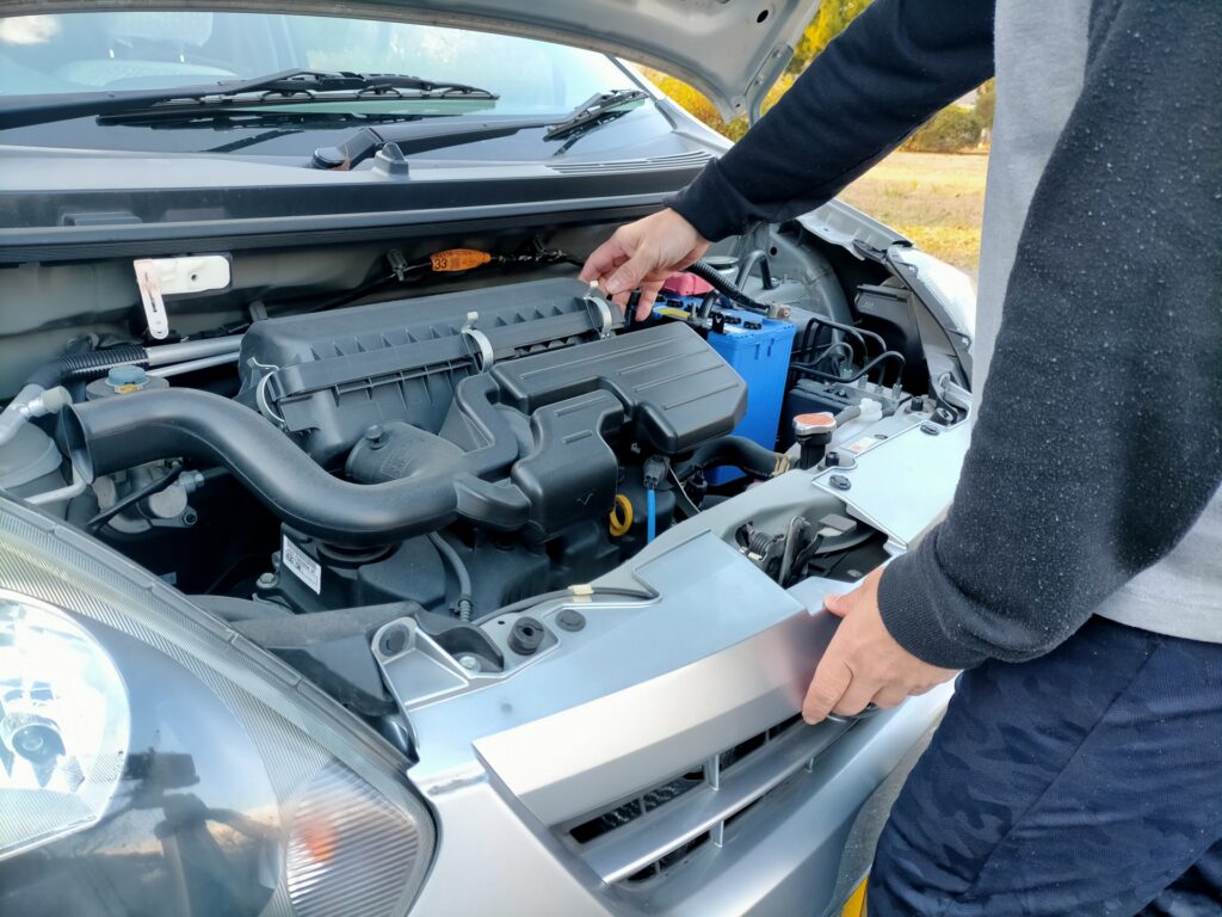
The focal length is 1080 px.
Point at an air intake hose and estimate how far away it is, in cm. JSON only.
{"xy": [255, 466], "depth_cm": 81.3}
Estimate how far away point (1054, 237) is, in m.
0.570
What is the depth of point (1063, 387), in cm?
57.7
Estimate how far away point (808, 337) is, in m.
1.427
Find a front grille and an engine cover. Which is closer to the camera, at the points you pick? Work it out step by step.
Front grille: pixel (696, 802), depth ≈ 77.3 cm
Engine cover: pixel (492, 398), depth ≈ 97.3 cm
Comparison: 77.3 < 97.3
Closer: front grille
